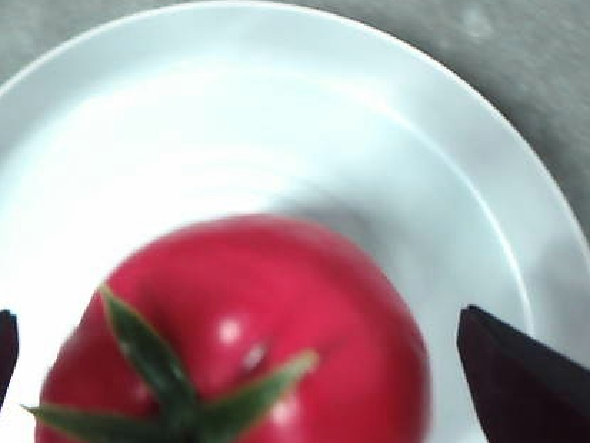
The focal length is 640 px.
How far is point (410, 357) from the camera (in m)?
0.12
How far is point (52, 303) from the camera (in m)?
0.18
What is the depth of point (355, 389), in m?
0.11
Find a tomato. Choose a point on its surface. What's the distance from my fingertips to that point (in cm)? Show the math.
Where the fingertips would meet: at (243, 328), depth ≈ 12.3 cm
Tomato: at (247, 307), depth ≈ 11.9 cm
Forward = object depth - fingertip depth = 11.9 - 12.3 = -0.4 cm
Right of the fingertips ≈ 0.1 cm
Down from the fingertips ≈ -0.5 cm
Total distance = √(forward² + right² + down²) = √((-0.4)² + 0.1² + (-0.5)²) = 0.6 cm
